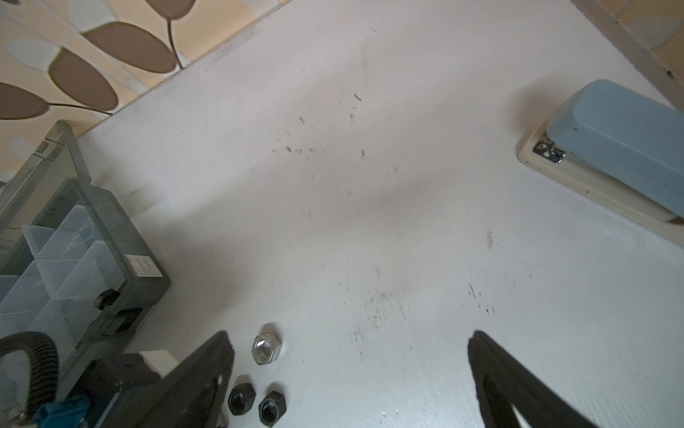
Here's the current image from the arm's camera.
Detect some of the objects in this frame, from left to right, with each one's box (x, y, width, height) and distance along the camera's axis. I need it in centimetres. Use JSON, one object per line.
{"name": "black hex nut", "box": [228, 383, 28, 33], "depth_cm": 22.8}
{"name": "black hex nut", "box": [258, 391, 28, 36], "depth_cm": 22.1}

